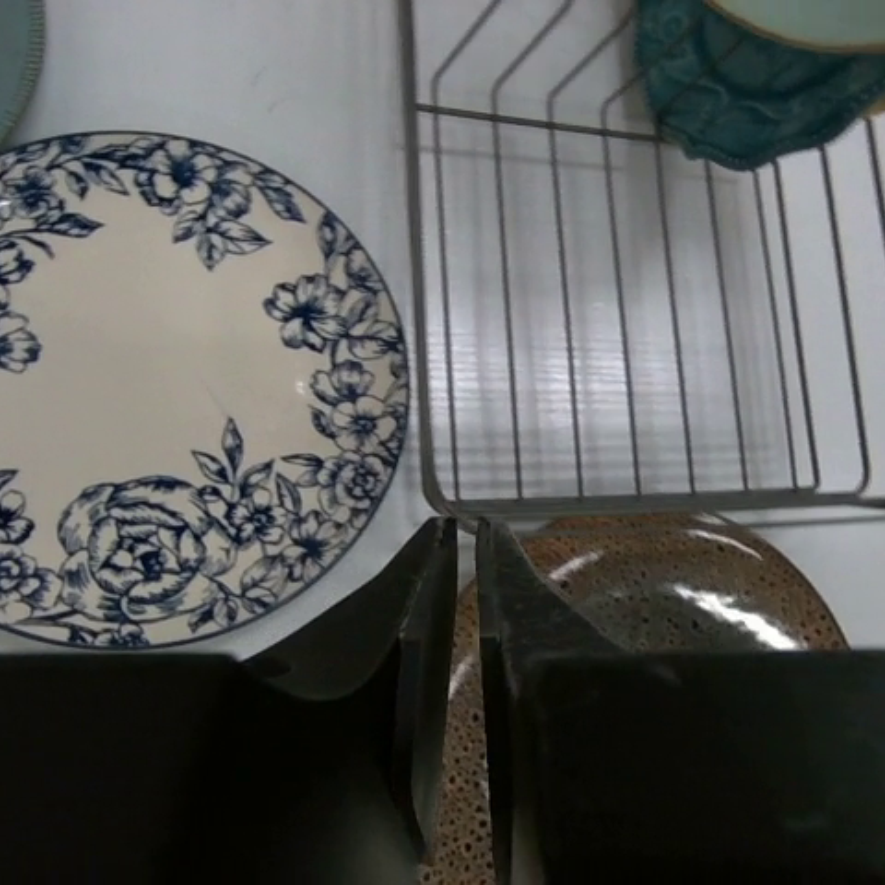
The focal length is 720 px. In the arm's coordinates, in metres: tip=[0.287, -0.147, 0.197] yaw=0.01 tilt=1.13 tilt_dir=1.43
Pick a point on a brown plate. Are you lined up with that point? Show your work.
Brown plate: pixel (660, 581)
Spot straight below the gripper: (363, 574)
Gap right in the picture ≈ 0.140 m
Gap up in the picture ≈ -0.003 m
Picture right, in the arm's axes = (cos(yaw), sin(yaw)) = (cos(0.01), sin(0.01)) = (1.000, 0.010)
Picture up, in the arm's axes = (-sin(yaw), cos(yaw)) = (-0.010, 1.000)
Move = gap right * picture right + gap up * picture up = 0.140 * (1.000, 0.010) + (-0.003) * (-0.010, 1.000) = (0.140, -0.002) m
Goal = tip + move = (0.287, -0.147) + (0.140, -0.002) = (0.427, -0.149) m
Length of the move = sqrt(0.140^2 + (-0.002)^2) = 0.140 m
Lined up (within 0.02 m)? 0.140 >= 0.02, so no
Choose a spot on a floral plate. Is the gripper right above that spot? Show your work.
Floral plate: pixel (152, 373)
Spot straight below the gripper: (363, 574)
Gap right in the picture ≈ -0.093 m
Gap up in the picture ≈ 0.084 m
Picture right, in the arm's axes = (cos(yaw), sin(yaw)) = (cos(0.01), sin(0.01)) = (1.000, 0.010)
Picture up, in the arm's axes = (-sin(yaw), cos(yaw)) = (-0.010, 1.000)
Move = gap right * picture right + gap up * picture up = -0.093 * (1.000, 0.010) + 0.084 * (-0.010, 1.000) = (-0.094, 0.083) m
Goal = tip + move = (0.287, -0.147) + (-0.094, 0.083) = (0.193, -0.064) m
Length of the move = sqrt((-0.094)^2 + 0.083^2) = 0.125 m
Lined up (within 0.02 m)? 0.125 >= 0.02, so no
